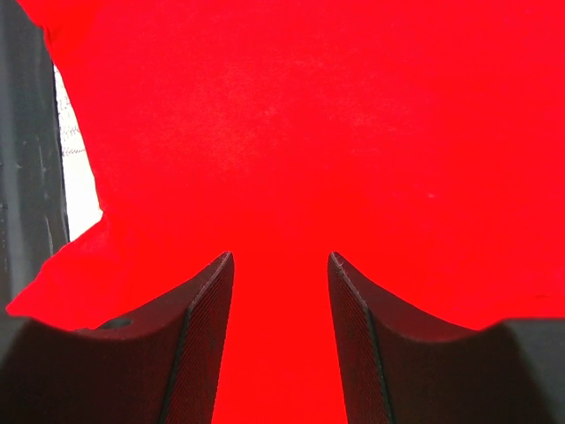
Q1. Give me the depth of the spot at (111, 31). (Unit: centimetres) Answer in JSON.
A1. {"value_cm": 28.3}

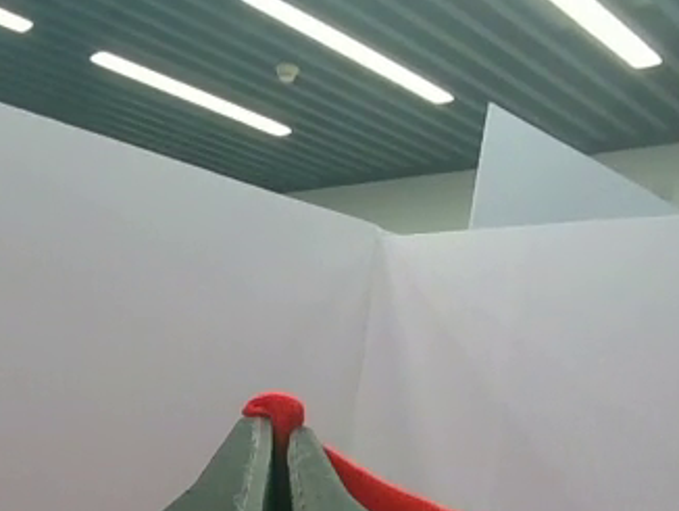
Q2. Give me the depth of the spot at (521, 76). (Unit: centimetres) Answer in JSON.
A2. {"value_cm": 335.4}

